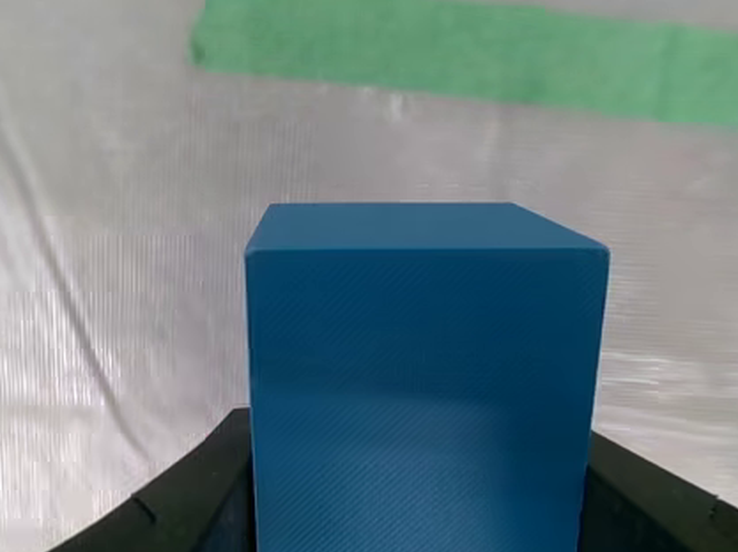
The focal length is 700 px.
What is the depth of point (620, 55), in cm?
13.9
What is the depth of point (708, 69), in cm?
14.1
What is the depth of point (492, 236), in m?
0.083
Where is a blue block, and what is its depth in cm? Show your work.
Location: (427, 337)
Endpoints: (255, 474), (583, 474)
Span in pixels = 583 − 255 = 328 px
True span ≈ 3.9 cm
Distance from the camera = focal length × true span ÷ span in pixels = 700 × 3.9 ÷ 328 = 8.3 cm
